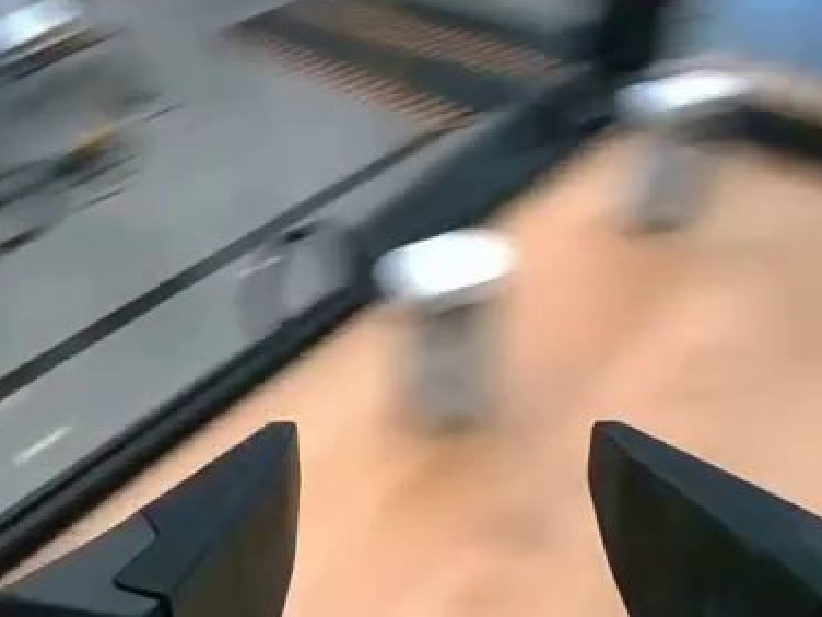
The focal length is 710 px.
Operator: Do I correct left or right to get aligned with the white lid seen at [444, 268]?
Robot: Right
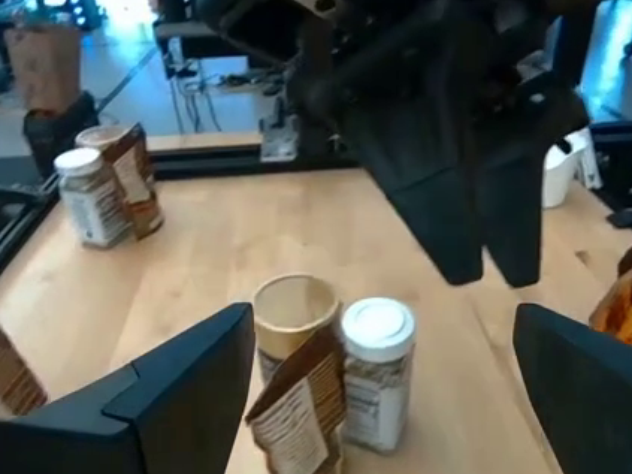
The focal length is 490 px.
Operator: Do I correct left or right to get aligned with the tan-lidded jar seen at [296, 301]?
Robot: Left
